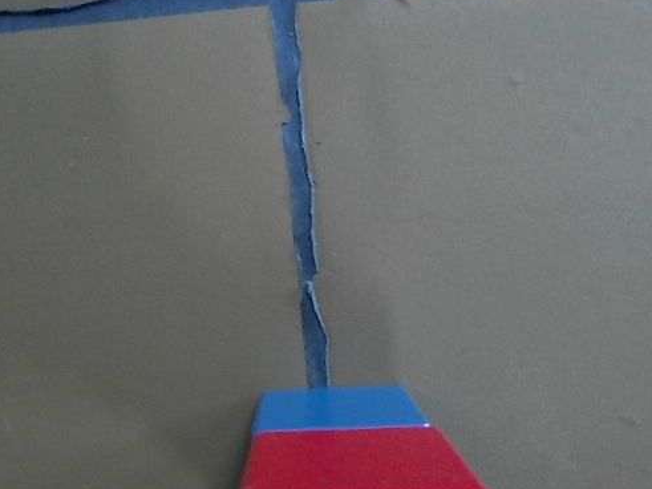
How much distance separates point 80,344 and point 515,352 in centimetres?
15.4

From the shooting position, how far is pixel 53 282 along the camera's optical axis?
0.218 m

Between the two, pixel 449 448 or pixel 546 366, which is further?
pixel 546 366

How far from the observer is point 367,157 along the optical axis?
0.221 meters

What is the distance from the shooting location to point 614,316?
22.4 cm

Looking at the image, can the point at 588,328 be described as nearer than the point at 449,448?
No

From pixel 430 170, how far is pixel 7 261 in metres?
0.154

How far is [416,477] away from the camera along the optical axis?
0.440ft

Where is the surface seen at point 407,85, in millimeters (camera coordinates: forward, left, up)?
(222, -29, 57)

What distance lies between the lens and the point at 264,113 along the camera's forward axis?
8.67 inches

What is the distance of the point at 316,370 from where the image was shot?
22.0 cm

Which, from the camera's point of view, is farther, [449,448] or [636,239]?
[636,239]

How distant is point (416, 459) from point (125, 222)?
0.430ft

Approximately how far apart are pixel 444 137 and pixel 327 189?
4.6 cm

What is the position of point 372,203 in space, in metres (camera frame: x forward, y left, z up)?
(0.221, -0.017, 0.015)

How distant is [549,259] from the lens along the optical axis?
223 millimetres

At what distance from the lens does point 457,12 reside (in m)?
0.222

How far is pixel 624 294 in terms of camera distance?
22.4 cm

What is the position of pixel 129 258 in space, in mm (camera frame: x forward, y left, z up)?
(219, 70, -5)

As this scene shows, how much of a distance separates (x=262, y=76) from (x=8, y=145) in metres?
0.094

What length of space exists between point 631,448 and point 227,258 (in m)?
0.158
